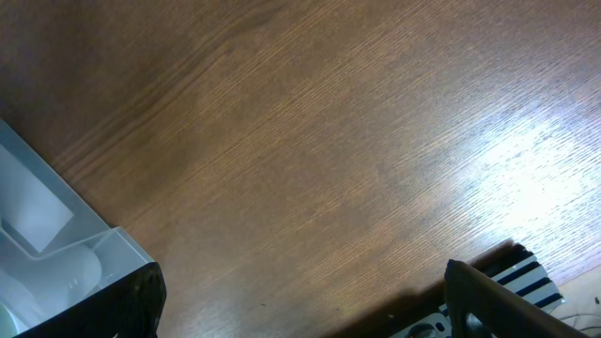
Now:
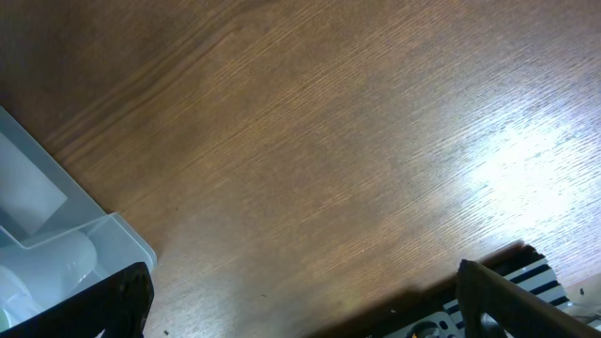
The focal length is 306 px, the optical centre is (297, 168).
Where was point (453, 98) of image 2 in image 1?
[432, 105]
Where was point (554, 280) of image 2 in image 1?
[545, 277]
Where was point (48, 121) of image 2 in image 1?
[56, 143]
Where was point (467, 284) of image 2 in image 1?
on the gripper
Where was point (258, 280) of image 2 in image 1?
[257, 289]
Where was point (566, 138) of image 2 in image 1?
[543, 138]
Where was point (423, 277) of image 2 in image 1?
[417, 280]
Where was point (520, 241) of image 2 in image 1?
[510, 240]
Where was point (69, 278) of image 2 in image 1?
[74, 292]
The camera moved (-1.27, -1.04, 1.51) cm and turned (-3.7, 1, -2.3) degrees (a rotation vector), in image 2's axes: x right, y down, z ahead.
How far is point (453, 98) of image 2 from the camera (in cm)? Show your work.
Same point in image 1: (432, 105)
Lens distortion: small
Corrected for the turn = (432, 105) rotated by (3.7, -1, 2.3) degrees = (430, 90)
Parallax in x = 430 - 453 = -23 px
Pixels from centre = 430 - 297 = 133 px
Depth = (focal length · move right - pixels from centre · move ahead) / parallax = (306 · (-1.27) - 133 · 1.51) / (-23) = (-388.62 - 200.83) / (-23) = -589.45 / (-23) = 25.6 cm
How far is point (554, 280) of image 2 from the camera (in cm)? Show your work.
Same point in image 1: (545, 277)
Lens distortion: small
Corrected for the turn = (545, 277) rotated by (3.7, -1, 2.3) degrees = (527, 263)
Parallax in x = 527 - 554 = -27 px
Pixels from centre = 527 - 297 = 230 px
Depth = (focal length · move right - pixels from centre · move ahead) / parallax = (306 · (-1.27) - 230 · 1.51) / (-27) = (-388.62 - 347.3) / (-27) = -735.92 / (-27) = 27.3 cm
